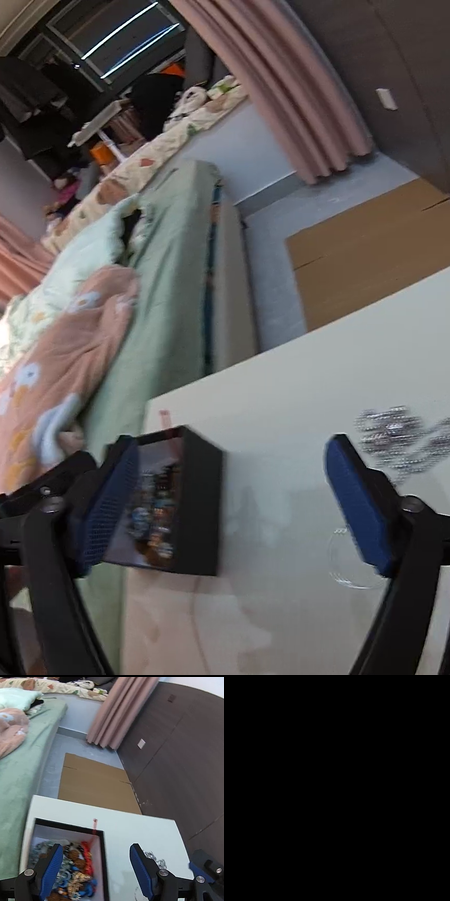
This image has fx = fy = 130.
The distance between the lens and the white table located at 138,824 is 0.33 meters.
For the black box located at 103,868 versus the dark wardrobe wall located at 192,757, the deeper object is the dark wardrobe wall.
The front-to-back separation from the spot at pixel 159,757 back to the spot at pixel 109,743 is 0.59 meters.
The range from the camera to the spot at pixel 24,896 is 0.04 meters.
